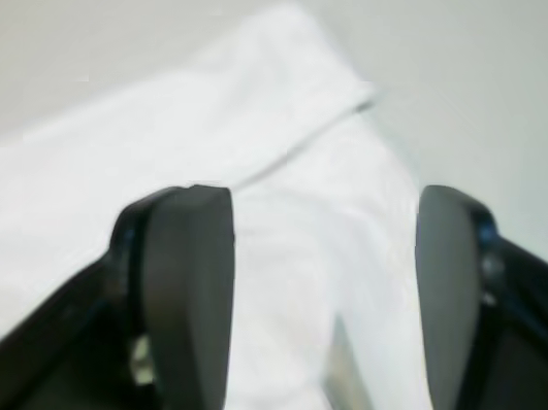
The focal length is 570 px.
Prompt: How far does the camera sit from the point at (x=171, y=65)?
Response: Roughly 265 mm from the viewpoint.

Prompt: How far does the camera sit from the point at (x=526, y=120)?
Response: Roughly 282 mm from the viewpoint.

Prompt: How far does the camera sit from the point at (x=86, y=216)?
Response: Roughly 239 mm from the viewpoint.

